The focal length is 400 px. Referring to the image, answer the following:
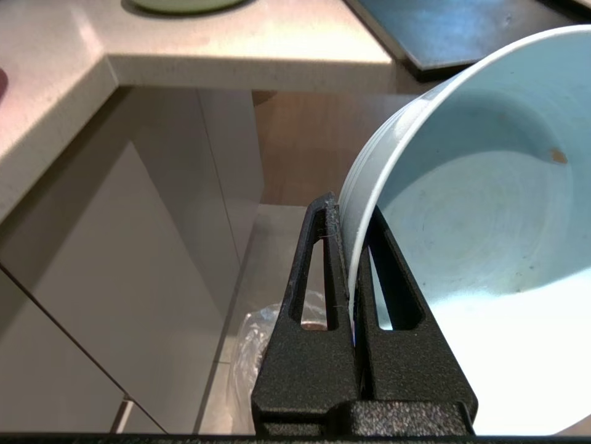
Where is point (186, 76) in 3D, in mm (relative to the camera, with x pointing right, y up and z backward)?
(-122, 162, -454)

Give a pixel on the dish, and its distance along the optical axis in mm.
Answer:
(516, 234), 214 mm

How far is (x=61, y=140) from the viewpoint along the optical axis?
38.9 cm

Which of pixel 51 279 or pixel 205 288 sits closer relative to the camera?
pixel 51 279

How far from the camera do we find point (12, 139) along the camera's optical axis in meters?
0.34

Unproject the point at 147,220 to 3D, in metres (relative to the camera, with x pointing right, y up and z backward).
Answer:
(-0.219, 0.002, -0.600)

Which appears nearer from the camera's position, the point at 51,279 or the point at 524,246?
the point at 524,246

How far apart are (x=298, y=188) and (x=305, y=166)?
0.12 metres

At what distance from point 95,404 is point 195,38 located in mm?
460

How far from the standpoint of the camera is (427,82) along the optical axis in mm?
372

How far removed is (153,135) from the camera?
0.60 metres

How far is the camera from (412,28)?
451mm

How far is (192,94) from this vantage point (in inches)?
28.79

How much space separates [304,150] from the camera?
1.63 m

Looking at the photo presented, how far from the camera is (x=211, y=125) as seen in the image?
83.5cm

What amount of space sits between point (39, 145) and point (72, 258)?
0.450ft

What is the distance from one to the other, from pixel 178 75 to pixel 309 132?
1.28m

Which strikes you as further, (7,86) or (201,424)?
(201,424)
